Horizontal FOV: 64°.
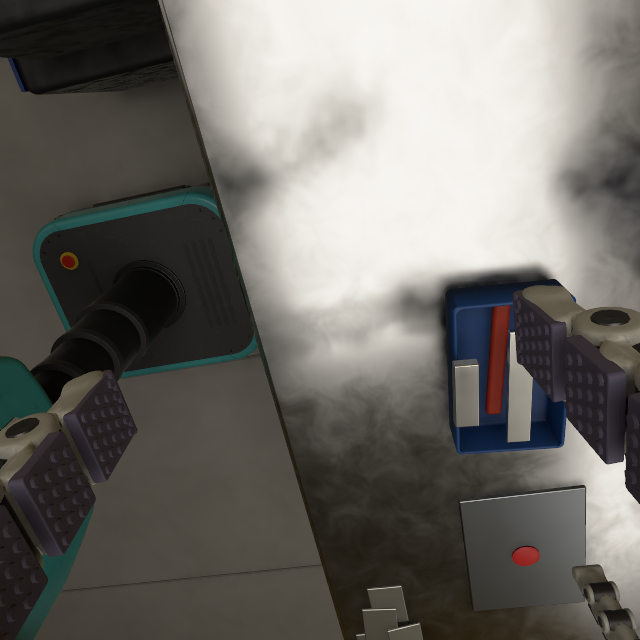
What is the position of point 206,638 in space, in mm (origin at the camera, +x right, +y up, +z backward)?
(-522, -1464, -2339)

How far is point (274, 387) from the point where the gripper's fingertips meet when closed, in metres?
0.59

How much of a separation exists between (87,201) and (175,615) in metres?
1.85

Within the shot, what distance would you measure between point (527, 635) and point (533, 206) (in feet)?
2.59

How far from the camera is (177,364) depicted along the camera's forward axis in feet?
4.72

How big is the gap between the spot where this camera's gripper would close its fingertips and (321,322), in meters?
0.53

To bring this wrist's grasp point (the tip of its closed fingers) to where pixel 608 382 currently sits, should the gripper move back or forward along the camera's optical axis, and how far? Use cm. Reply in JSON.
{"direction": "back", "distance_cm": 5.2}

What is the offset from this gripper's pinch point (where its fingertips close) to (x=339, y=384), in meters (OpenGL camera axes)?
(0.029, -0.078, -0.572)

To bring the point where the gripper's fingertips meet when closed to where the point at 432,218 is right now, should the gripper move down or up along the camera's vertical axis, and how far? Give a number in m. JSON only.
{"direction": "up", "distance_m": 0.136}

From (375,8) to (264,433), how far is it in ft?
4.95

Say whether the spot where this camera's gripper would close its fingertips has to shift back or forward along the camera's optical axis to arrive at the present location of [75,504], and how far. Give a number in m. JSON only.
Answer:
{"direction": "back", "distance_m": 0.028}

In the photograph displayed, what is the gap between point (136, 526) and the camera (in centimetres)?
205.7

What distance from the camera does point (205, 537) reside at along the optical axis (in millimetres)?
2062

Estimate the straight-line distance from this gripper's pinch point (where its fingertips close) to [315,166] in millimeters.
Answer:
487

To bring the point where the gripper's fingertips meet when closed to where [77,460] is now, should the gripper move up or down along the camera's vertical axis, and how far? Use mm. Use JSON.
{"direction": "down", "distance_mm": 22}

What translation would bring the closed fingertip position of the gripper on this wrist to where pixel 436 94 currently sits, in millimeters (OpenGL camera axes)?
(129, 260, -408)

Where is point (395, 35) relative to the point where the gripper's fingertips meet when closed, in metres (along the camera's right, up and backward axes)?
(0.081, 0.312, -0.386)

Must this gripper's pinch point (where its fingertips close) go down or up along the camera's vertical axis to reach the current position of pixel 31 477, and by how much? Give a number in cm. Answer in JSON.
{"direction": "down", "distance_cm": 2.0}

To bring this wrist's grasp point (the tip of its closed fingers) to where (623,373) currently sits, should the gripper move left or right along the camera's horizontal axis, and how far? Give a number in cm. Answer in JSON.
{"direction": "right", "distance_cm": 5.9}

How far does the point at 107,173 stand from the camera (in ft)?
4.79
